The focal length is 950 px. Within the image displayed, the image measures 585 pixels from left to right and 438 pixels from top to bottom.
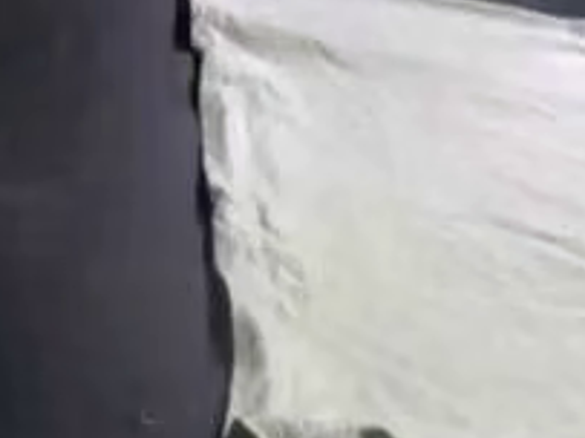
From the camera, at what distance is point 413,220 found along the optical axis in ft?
1.228

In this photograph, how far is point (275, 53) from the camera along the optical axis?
0.477 metres

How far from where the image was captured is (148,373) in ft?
0.876

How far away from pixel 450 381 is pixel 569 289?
8.6 cm

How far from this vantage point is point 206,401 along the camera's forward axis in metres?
0.263

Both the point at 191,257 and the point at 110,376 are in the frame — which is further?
the point at 191,257

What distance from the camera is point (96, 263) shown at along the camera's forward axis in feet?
1.000

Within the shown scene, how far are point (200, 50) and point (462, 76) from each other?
0.146m

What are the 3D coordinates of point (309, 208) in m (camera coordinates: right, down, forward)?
(0.006, -0.003, 0.364)

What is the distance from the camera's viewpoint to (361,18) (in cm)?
54.5

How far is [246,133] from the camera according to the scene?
39.8cm

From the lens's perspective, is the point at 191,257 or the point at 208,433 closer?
the point at 208,433

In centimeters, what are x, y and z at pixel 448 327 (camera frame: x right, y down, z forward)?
(5.2, 3.7, 32.2)

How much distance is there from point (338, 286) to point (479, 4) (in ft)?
1.113

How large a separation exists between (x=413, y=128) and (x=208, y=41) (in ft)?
0.350

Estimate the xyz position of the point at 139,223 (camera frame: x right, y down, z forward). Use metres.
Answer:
(-0.054, 0.002, 0.331)

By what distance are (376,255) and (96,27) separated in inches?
7.86

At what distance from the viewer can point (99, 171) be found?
0.352 m

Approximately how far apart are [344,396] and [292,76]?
220 millimetres

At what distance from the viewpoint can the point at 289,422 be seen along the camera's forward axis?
24.5 centimetres
